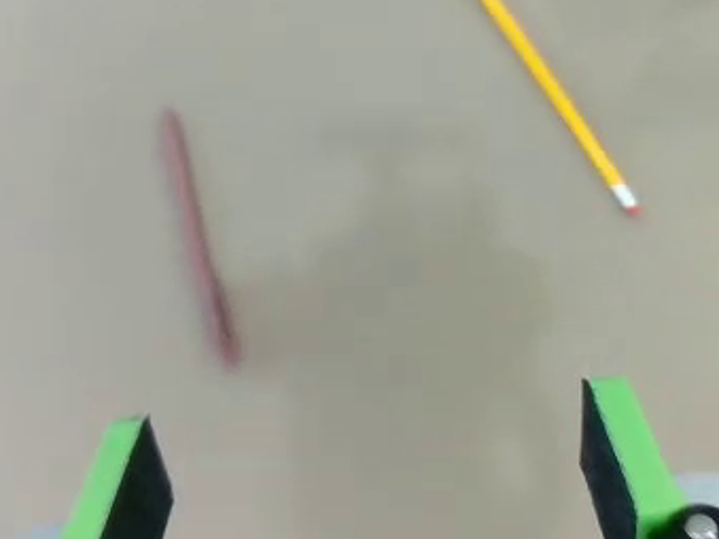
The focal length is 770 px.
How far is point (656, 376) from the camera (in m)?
0.395
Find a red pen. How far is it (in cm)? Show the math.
Pixel: (196, 232)
Edges: (163, 109), (230, 366)
Size in the image = √((230 - 163)² + (366 - 109)²) = 266 px
True size ≈ 14.5 cm
Distance = focal length × true size / size in the image = 770 × 14.5 / 266 = 42.0 cm
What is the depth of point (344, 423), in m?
0.406
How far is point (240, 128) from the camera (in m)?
0.411
